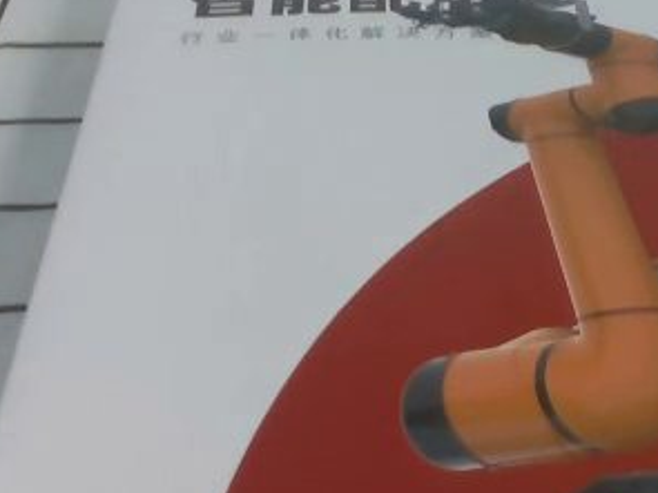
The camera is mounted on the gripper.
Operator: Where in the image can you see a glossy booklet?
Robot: 362,297
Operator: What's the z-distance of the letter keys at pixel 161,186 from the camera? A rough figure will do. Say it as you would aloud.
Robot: Letter keys not found
